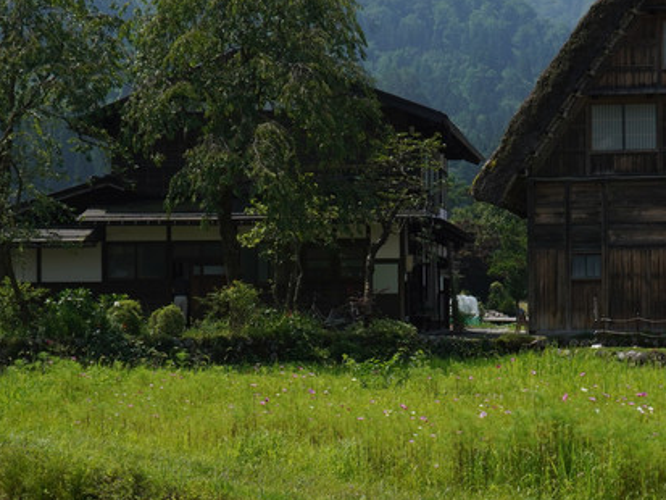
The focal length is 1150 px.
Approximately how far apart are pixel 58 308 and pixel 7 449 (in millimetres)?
9211

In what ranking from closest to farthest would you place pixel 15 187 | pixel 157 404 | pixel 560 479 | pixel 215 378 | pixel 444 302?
pixel 560 479, pixel 157 404, pixel 215 378, pixel 15 187, pixel 444 302

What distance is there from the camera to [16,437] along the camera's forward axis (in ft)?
38.3

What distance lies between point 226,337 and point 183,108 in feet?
24.8

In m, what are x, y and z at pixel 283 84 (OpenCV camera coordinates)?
(-1.04, -3.45, 24.21)

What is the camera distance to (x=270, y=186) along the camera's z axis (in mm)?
23239

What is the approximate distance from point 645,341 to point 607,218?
2.91 metres

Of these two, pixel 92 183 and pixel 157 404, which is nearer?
pixel 157 404

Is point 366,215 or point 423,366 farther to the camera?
point 366,215

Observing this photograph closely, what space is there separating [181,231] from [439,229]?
8356 millimetres

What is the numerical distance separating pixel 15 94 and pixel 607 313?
13229 millimetres

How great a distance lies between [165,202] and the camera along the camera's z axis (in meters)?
27.9

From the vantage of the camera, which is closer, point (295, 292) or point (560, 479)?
point (560, 479)

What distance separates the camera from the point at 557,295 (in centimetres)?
2434

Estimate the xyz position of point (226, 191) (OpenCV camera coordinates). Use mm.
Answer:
(-2324, -1281, 25287)

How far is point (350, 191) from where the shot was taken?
25743 millimetres

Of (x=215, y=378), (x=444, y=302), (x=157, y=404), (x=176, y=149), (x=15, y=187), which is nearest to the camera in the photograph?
(x=157, y=404)

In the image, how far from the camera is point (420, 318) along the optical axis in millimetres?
31675

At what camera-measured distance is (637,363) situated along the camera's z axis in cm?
1701

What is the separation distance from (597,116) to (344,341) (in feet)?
25.4

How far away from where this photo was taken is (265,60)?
24288 millimetres

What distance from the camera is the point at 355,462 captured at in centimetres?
967

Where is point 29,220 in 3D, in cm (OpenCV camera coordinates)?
(-624, -61, 2388)
